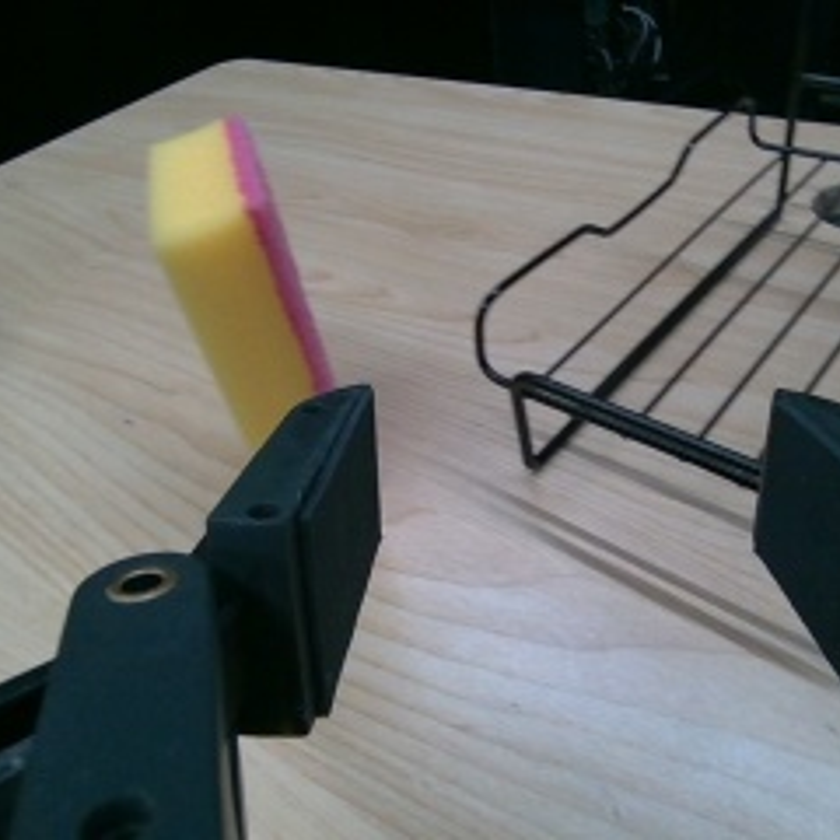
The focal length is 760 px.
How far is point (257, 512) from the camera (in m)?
0.07
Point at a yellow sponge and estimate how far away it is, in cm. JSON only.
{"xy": [222, 246], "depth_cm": 18.3}
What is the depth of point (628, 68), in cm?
166.0
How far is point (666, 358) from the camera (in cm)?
29.1
